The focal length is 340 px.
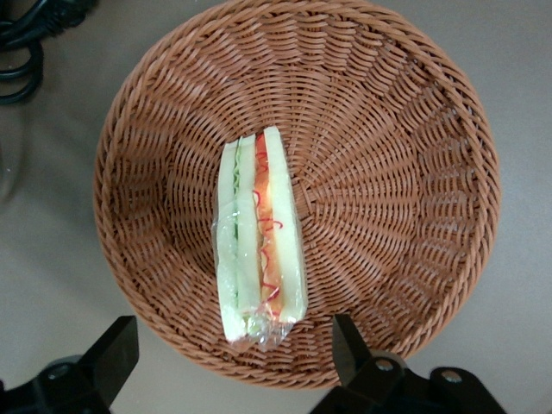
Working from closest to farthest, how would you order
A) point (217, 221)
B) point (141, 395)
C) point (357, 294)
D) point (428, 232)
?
point (217, 221)
point (428, 232)
point (357, 294)
point (141, 395)

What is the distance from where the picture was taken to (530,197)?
284 mm

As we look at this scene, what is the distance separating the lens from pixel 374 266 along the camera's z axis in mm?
285

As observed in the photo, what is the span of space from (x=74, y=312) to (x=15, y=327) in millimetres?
66

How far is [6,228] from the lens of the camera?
318 mm

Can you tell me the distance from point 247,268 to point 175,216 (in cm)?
12.1

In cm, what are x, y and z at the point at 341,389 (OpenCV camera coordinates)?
(1.7, 4.7, 8.9)

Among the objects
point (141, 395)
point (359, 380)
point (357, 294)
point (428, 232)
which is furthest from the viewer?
point (141, 395)

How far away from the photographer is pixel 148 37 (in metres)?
0.277

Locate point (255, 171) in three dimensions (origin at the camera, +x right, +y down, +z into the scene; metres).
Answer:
(-0.016, -0.028, 0.235)

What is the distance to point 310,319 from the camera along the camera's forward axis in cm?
30.1

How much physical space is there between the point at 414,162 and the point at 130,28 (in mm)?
259

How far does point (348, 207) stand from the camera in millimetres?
274

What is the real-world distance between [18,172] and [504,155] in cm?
43.0

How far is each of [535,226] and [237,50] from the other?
0.288m

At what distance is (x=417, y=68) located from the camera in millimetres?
223

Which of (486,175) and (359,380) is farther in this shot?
(486,175)

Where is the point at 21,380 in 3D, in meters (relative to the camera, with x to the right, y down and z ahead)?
(-0.269, 0.177, 0.350)

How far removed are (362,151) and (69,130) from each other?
25.6cm

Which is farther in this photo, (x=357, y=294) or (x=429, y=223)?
(x=357, y=294)

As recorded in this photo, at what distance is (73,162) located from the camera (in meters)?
0.301

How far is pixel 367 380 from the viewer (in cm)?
10.0

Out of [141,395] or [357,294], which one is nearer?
[357,294]
